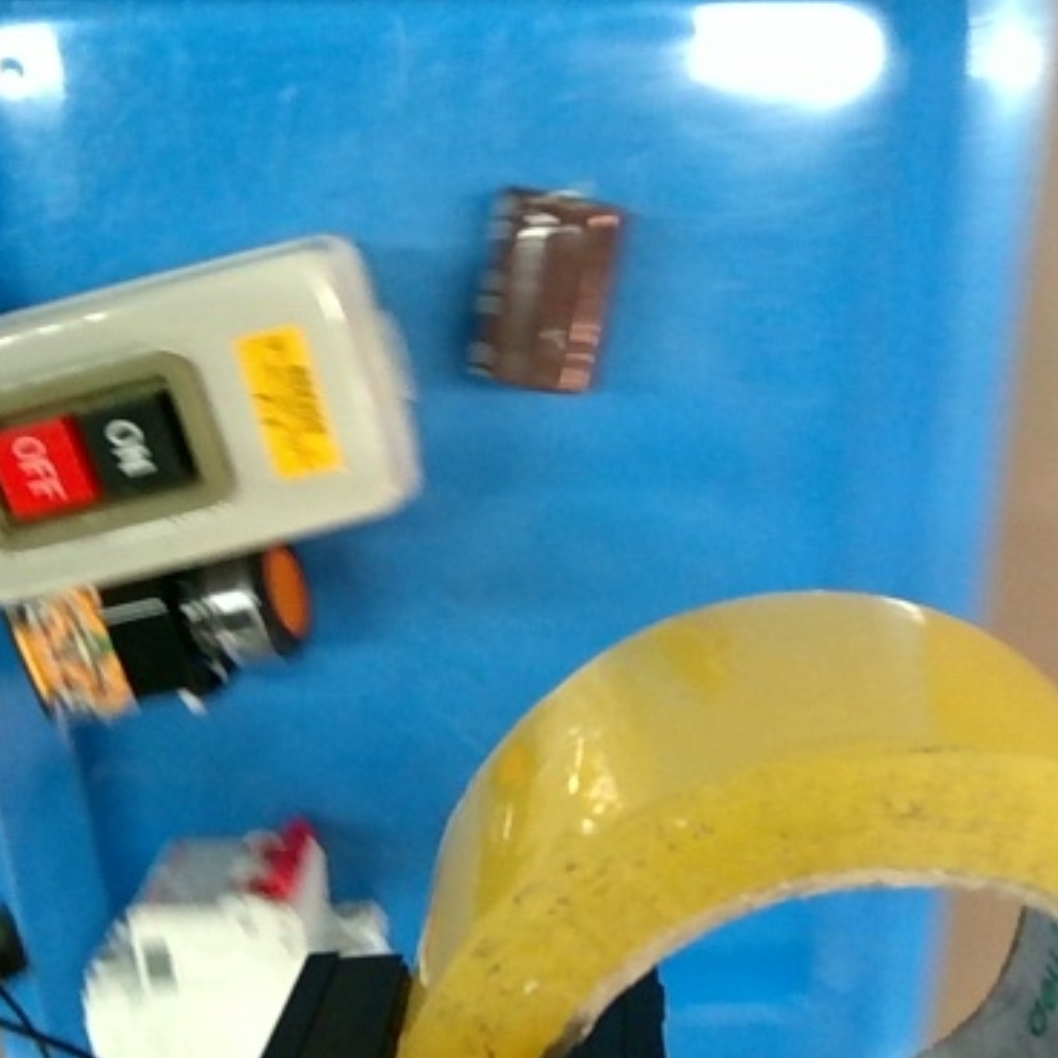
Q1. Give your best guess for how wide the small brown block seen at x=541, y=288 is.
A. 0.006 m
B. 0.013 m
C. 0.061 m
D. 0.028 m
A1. D

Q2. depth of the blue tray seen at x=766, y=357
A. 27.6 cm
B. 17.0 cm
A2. A

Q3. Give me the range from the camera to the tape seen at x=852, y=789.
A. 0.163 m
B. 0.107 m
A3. B

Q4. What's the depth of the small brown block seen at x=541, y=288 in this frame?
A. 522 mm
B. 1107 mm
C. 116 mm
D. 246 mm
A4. D

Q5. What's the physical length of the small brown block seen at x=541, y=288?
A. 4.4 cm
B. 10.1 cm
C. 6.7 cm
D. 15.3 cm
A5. A

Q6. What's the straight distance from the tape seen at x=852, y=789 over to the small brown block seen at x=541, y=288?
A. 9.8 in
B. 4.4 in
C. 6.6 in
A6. C

